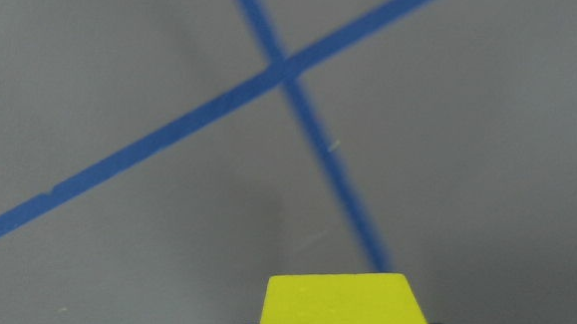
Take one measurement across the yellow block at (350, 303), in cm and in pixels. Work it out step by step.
True span ≈ 4.9 cm
Edge pixels: (264, 303), (417, 303)
Span in the image = 417 − 264 = 153 px
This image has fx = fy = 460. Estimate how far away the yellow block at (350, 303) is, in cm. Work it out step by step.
Depth = focal length × true span ÷ span in the image = 460 × 4.9 ÷ 153 = 14.7 cm
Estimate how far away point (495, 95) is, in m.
0.227
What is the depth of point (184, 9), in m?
0.223
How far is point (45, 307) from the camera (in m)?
0.243
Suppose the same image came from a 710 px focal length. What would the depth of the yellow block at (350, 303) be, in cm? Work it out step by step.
Depth = focal length × true span ÷ span in the image = 710 × 4.9 ÷ 153 = 22.7 cm
